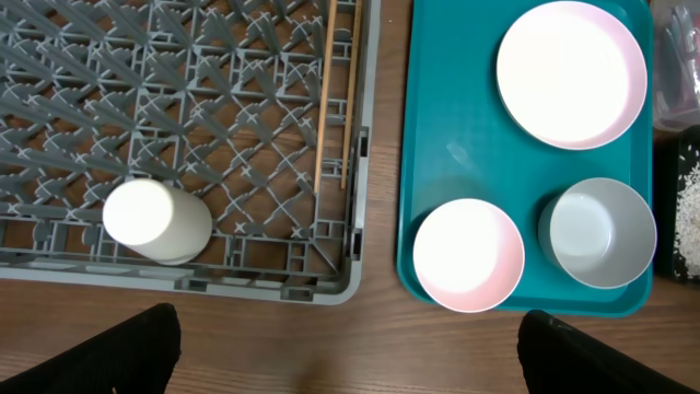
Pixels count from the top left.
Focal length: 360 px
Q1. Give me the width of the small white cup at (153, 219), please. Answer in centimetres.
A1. 6.6 cm

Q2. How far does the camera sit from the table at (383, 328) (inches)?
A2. 16.3 in

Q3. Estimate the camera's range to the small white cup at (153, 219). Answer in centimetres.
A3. 28.8 cm

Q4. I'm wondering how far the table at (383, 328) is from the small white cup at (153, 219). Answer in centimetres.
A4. 27.1 cm

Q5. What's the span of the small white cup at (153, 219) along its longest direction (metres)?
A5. 0.097 m

